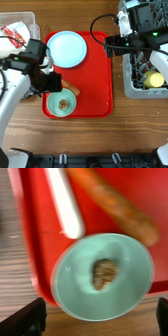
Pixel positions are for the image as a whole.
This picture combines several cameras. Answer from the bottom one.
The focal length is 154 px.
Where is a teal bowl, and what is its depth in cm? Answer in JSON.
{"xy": [128, 281], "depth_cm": 22.8}
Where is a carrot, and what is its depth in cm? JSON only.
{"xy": [112, 204], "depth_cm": 17.1}
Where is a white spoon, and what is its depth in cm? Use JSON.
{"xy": [64, 201], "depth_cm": 17.3}
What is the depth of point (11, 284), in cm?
20.9
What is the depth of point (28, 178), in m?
0.163
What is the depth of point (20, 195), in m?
0.158
